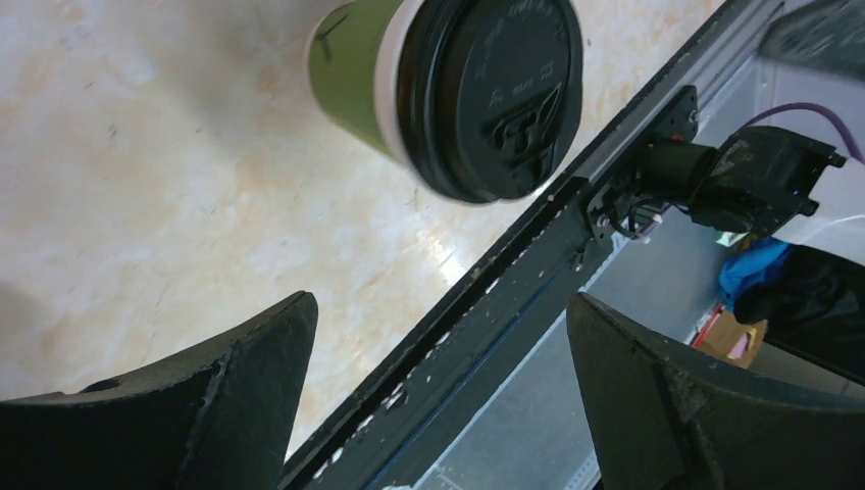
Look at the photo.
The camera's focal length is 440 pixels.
Input: Need the left-right offset of the black lid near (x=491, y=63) wrt the fingertips. Answer in a sentence.
Output: Centering the tool tip on the black lid calls for a sideways translation of 0.7 inches to the right.
Input: If the end effector travels 3 inches straight along where it's pointed, does it stop short of the black lid? Return a boolean.
Output: False
